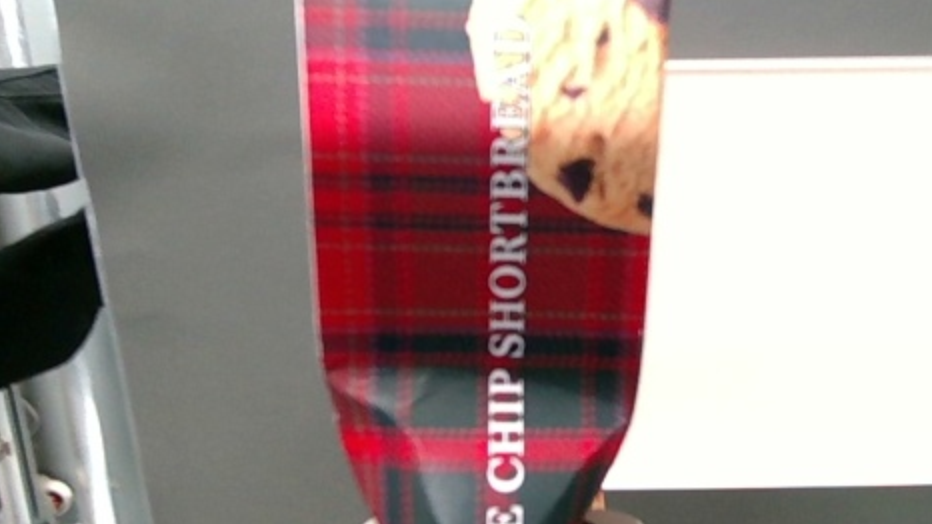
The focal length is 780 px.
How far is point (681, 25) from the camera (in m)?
0.443
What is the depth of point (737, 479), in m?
0.506
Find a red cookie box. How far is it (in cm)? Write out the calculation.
Position in the image: (487, 269)
Opposite edges: (316, 318), (645, 297)
Apparent size = sqrt((645 - 316)^2 + (318 - 297)^2) = 330 px
True size ≈ 3.9 cm
Depth = focal length * true size / apparent size = 780 * 3.9 / 330 = 9.2 cm
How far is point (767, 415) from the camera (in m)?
0.496
